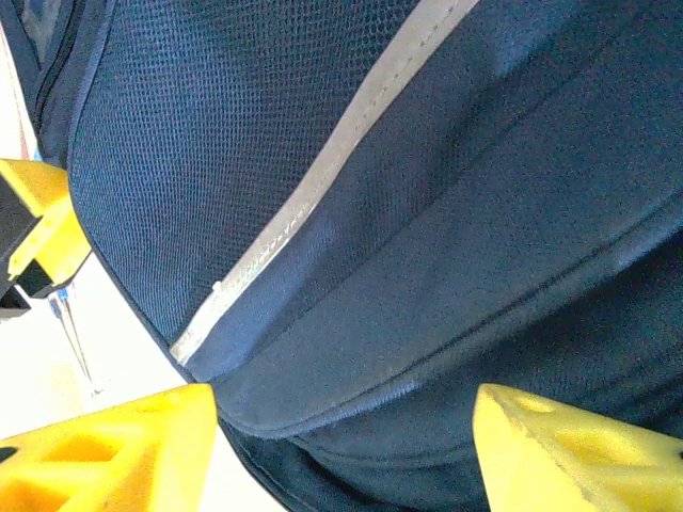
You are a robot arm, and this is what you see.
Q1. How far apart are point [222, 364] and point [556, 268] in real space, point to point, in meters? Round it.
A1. 0.13 m

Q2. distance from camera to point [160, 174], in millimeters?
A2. 157 mm

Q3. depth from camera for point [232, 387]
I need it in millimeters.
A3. 168 mm

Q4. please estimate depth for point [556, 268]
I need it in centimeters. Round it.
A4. 9 cm

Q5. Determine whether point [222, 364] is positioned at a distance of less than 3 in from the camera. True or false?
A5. false

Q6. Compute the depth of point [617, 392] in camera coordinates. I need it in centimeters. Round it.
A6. 9 cm

